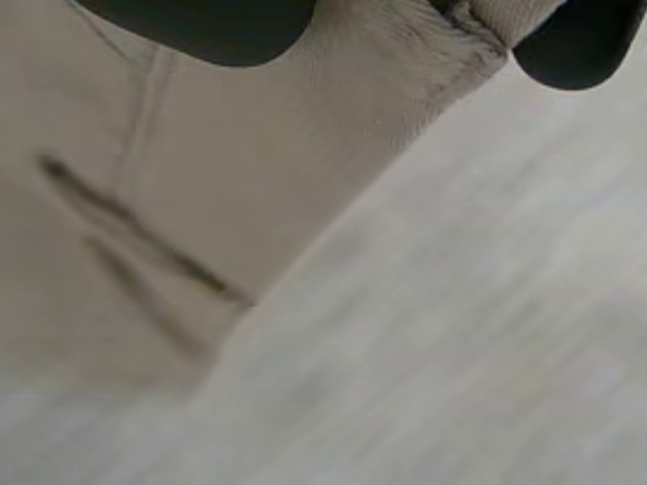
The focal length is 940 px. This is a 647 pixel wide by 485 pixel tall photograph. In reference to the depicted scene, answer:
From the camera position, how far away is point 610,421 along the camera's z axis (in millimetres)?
559

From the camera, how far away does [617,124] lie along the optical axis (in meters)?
0.588

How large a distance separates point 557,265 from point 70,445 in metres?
0.302

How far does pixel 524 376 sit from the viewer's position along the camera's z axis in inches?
22.25

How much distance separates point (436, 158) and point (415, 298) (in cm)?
8.8

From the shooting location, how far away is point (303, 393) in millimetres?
568

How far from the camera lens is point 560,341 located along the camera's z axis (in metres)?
0.568

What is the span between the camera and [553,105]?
0.591 metres

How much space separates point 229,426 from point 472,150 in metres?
0.219

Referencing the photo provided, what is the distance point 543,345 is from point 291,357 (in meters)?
0.150

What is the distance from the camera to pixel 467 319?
571 mm

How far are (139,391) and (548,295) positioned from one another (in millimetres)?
247

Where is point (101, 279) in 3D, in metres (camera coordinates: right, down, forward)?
(-0.130, 0.020, 0.582)

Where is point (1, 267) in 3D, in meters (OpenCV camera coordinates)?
(-0.189, 0.013, 0.585)

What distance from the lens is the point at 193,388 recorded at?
0.570 meters

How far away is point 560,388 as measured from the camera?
0.563m

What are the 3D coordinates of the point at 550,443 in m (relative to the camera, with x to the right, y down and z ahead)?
(0.134, 0.117, 0.559)
